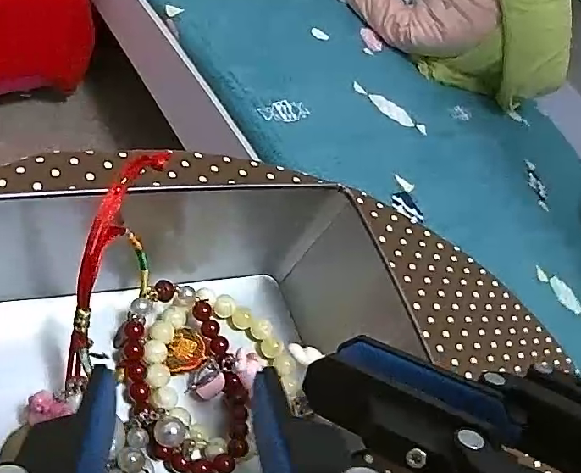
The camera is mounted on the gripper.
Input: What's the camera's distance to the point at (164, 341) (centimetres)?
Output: 18.8
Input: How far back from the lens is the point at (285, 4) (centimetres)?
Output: 108.2
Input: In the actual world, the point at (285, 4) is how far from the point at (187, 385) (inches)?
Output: 41.7
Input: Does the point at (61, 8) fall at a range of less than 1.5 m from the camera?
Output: yep
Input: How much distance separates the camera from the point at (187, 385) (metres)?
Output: 0.189
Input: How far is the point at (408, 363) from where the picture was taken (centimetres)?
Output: 13.9
